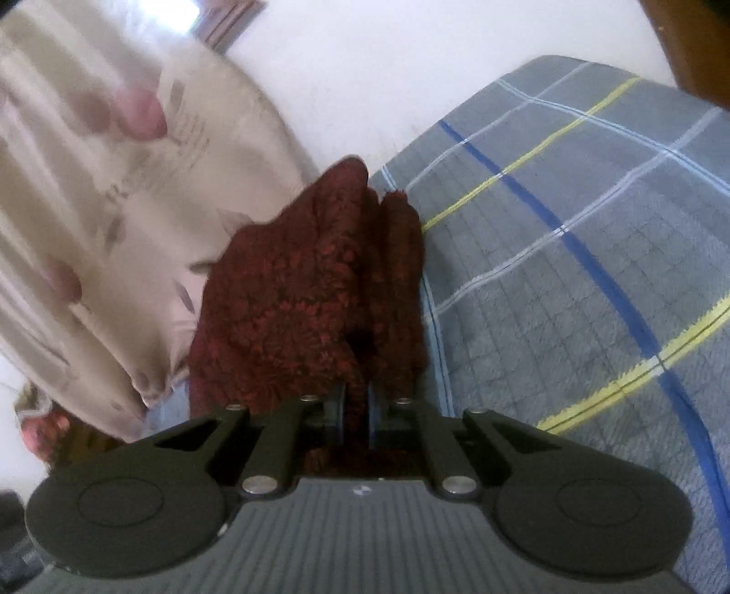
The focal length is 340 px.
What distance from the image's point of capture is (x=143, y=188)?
434mm

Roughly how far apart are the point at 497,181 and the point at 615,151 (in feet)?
0.364

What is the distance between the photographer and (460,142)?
358 mm

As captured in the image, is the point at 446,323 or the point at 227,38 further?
the point at 227,38

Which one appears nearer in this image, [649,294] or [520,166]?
[649,294]

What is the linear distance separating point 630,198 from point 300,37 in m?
0.438

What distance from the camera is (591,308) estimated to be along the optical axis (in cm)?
14.0

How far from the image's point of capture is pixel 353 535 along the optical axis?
44 mm

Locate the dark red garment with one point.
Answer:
(310, 293)

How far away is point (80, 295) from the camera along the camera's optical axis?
0.525 metres

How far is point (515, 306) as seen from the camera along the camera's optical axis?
0.583 ft

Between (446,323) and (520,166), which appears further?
(520,166)

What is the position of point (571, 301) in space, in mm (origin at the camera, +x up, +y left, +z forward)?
(4, -107, 151)

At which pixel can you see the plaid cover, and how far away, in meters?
(570, 274), 0.160 meters

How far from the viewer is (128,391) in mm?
763

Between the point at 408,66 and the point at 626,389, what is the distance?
45.4 centimetres

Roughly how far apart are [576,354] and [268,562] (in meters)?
0.148

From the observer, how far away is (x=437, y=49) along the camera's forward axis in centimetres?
35.3

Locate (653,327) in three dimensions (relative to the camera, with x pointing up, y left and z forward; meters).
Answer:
(-0.008, -0.127, 0.108)
